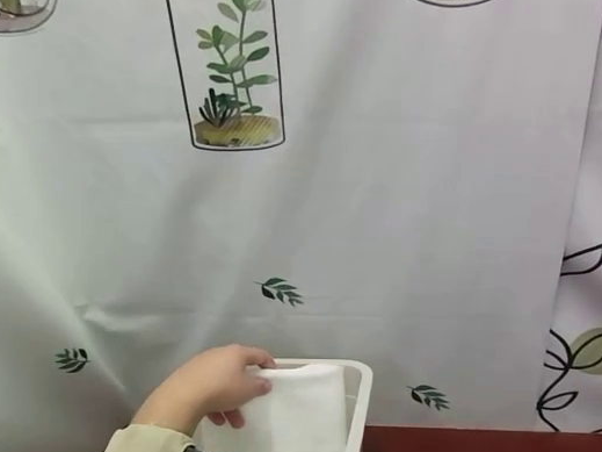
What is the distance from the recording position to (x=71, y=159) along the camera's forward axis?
679 millimetres

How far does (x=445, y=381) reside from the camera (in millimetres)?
721

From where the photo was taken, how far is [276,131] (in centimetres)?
64.4

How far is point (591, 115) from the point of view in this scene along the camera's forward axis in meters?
0.591

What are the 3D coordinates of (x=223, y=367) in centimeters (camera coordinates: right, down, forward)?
(-7.5, 15.1, 49.9)

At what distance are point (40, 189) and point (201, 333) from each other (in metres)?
0.291

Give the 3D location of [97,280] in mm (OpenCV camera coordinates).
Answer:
(-281, 85, 744)

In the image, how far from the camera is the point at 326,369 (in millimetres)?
581

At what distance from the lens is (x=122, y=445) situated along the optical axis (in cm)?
40.3

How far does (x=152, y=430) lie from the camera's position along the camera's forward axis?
406mm

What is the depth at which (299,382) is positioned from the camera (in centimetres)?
56.6

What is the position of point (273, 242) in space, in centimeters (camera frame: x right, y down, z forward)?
(-3.5, 2.6, 70.8)

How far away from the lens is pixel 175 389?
0.464m
